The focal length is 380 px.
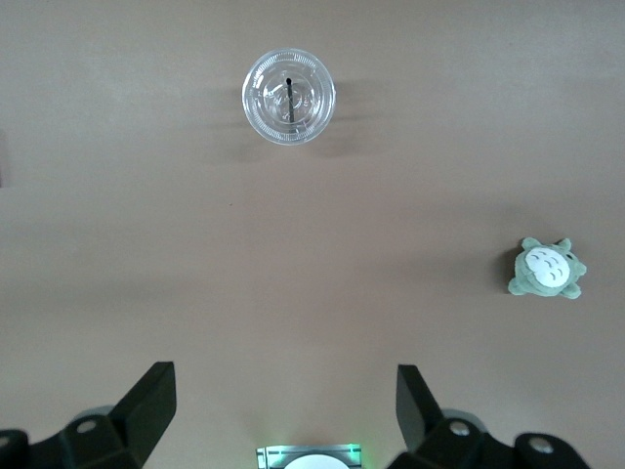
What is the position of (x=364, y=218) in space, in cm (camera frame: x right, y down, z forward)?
(7.6, -2.7, 58.2)

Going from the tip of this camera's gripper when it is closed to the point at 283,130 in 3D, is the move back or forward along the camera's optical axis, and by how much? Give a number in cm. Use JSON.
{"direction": "forward", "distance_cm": 25.3}

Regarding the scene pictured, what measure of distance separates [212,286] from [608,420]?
0.747 metres

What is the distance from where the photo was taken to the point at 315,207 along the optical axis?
57.8 centimetres

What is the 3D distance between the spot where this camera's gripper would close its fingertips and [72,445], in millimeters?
84

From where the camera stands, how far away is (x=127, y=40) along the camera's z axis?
0.515 metres

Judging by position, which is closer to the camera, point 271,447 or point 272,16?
point 272,16

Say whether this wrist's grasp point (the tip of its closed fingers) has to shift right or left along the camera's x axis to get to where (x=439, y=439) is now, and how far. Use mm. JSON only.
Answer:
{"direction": "right", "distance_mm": 44}

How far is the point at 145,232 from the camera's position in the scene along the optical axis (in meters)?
0.587

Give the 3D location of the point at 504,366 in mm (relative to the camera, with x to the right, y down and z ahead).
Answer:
(330, 228, 653)

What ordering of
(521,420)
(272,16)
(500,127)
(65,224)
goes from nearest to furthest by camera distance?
(272,16) < (500,127) < (65,224) < (521,420)

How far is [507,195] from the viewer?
1.881 ft

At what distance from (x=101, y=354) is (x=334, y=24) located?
2.113 feet

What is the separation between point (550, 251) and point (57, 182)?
2.439 ft

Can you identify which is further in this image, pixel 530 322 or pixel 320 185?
pixel 530 322

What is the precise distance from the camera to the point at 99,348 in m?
0.642

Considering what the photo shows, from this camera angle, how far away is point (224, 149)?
0.555 metres

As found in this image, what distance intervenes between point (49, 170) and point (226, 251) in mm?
289

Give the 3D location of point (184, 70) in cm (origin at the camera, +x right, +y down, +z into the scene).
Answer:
(-18.3, -23.1, 52.6)

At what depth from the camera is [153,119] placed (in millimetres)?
543

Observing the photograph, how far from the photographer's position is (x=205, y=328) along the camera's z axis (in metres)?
0.632

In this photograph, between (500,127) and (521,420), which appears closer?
(500,127)

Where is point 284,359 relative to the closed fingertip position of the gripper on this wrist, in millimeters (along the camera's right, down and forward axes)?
(-41, 151, 484)

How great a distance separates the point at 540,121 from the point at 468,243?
0.204m

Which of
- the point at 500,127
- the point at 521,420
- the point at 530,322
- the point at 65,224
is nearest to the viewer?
the point at 500,127

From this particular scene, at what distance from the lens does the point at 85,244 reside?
0.593m

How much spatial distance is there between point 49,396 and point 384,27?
819 mm
